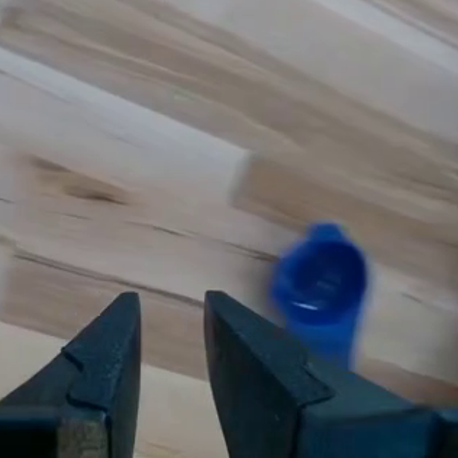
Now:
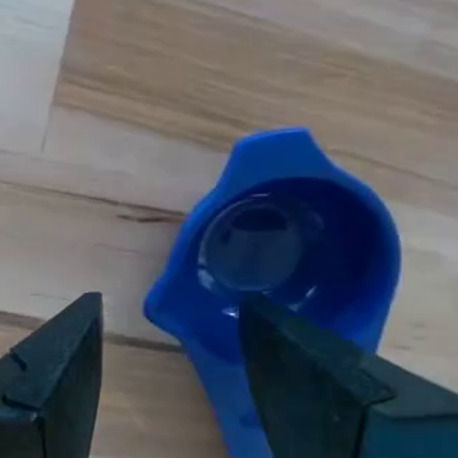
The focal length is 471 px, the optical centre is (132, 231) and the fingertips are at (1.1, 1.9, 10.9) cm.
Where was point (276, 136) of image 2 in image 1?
[322, 225]
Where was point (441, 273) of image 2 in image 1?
[391, 296]
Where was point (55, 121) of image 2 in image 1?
[228, 211]
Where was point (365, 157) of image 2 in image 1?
[364, 240]
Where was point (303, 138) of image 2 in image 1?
[333, 226]
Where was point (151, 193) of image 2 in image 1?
[263, 246]
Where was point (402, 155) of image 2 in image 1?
[377, 240]
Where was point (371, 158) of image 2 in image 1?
[366, 241]
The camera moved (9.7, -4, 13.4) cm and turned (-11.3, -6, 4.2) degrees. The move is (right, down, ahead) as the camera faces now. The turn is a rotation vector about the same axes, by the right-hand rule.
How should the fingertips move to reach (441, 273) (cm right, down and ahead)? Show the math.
Match in image 1: (391, 296)
Lens distortion: small
Without the rotation = (391, 296) rotated by (11.3, 6, -4.2) degrees = (459, 182)
Parallax in y = 182 - 273 = -91 px
Pixels from centre = 182 - 231 = -49 px
Depth = (focal length × move down - pixels from centre × move ahead) / parallax = (471 × (-4) - (-49) × 13.4) / (-91) = (-1884 - (-656.6)) / (-91) = -1227.4 / (-91) = 13.5 cm
Right of the camera = (x - centre x) × depth / focal length = (441 - 132) × 13.5 / 471 = 8.9 cm
Down from the camera = (y - centre y) × depth / focal length = (273 - 231) × 13.5 / 471 = 1.2 cm
From the fingertips = (right, down, depth) - fingertips = (8.9, 1.2, 13.5) - (1.1, 1.9, 10.9) = (7.8, -0.7, 2.6) cm
Would closing now pinch that exact spot? no
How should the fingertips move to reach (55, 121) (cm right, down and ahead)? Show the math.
Match in image 1: (228, 211)
Lens distortion: small
Without the rotation = (228, 211) rotated by (11.3, 6, -4.2) degrees = (279, 105)
Parallax in x = 279 - 55 = 224 px
Pixels from centre = 279 - 132 = 147 px
Depth = (focal length × move right - pixels from centre × move ahead) / parallax = (471 × 9.7 - 147 × 13.4) / 224 = (4568.7 - 1969.8) / 224 = 2598.9 / 224 = 11.6 cm
Right of the camera = (x - centre x) × depth / focal length = (55 - 132) × 11.6 / 471 = -1.9 cm
Down from the camera = (y - centre y) × depth / focal length = (121 - 231) × 11.6 / 471 = -2.7 cm
From the fingertips = (right, down, depth) - fingertips = (-1.9, -2.7, 11.6) - (1.1, 1.9, 10.9) = (-3.0, -4.6, 0.7) cm
Would closing now pinch that exact spot? no
